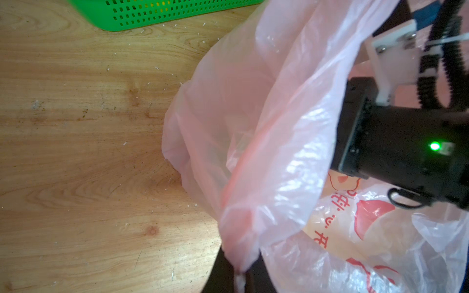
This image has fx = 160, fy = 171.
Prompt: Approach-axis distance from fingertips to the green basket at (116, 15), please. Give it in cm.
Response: approximately 19.2 centimeters

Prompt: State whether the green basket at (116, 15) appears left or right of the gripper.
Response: left

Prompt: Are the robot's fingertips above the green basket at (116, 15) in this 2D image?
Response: no

